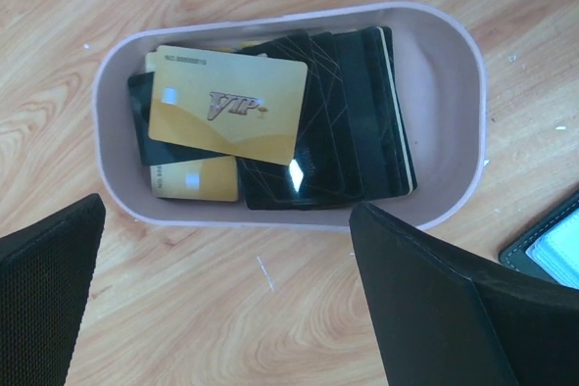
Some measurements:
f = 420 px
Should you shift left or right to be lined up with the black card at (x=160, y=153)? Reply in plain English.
To bring the tool in line with the black card at (x=160, y=153), nudge it left.
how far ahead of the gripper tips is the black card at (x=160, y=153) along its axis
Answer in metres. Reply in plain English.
The along-axis distance from the fingertips to the black card at (x=160, y=153) works out to 0.079m.
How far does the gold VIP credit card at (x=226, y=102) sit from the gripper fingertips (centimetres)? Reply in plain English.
Straight-line range from the fingertips to the gold VIP credit card at (x=226, y=102): 9.3cm.
